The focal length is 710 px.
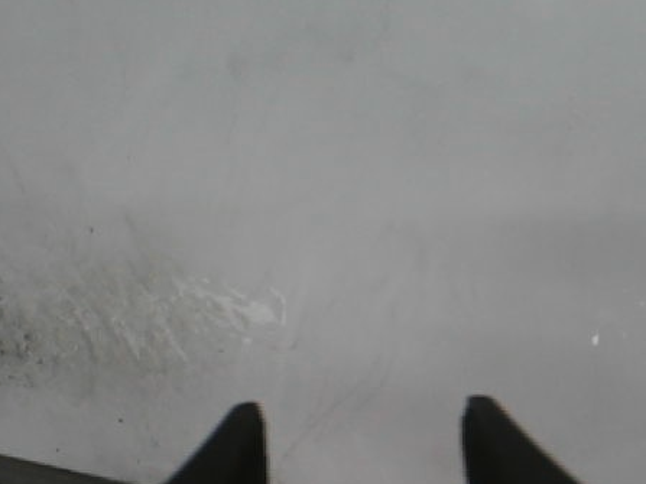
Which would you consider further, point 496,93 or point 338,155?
point 338,155

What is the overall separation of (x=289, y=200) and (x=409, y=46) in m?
0.086

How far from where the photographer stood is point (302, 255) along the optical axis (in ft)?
1.053

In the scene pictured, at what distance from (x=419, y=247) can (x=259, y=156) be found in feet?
0.299

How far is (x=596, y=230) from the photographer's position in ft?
0.876

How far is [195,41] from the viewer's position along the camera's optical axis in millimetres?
357

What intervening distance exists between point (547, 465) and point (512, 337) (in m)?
0.194

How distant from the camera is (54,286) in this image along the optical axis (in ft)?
1.252

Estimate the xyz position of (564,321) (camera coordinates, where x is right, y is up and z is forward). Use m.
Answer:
(0.093, -0.031, 0.269)

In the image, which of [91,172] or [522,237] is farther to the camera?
[91,172]

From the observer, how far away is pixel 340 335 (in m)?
0.309

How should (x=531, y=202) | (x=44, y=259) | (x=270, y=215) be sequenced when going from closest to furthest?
(x=531, y=202)
(x=270, y=215)
(x=44, y=259)

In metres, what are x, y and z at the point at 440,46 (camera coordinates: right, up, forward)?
(0.050, 0.083, 0.302)

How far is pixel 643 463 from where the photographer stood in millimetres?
252

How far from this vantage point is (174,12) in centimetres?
36.4

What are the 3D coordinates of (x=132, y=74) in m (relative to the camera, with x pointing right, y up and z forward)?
(-0.097, 0.086, 0.372)

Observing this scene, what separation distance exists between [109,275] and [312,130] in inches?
5.15

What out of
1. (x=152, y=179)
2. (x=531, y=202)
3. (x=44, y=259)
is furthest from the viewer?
(x=44, y=259)

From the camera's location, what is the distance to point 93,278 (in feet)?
1.218

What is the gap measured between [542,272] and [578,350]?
33 mm

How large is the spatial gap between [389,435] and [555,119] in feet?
0.479

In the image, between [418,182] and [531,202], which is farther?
[418,182]

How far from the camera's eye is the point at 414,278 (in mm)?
297
